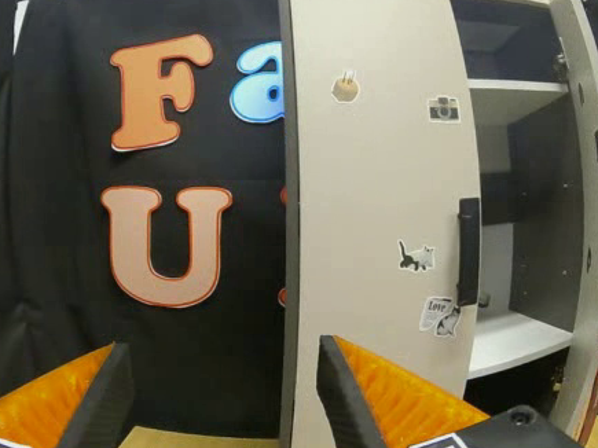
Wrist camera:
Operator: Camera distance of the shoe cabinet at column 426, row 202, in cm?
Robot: About 53.7 cm
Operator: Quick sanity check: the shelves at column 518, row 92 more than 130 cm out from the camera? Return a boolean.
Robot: False
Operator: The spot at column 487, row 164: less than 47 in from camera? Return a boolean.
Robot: True
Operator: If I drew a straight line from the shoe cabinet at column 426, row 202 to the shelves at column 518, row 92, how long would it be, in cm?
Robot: About 26.2 cm
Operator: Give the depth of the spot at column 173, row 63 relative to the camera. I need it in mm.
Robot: About 1009 mm
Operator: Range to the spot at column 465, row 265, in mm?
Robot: About 515 mm
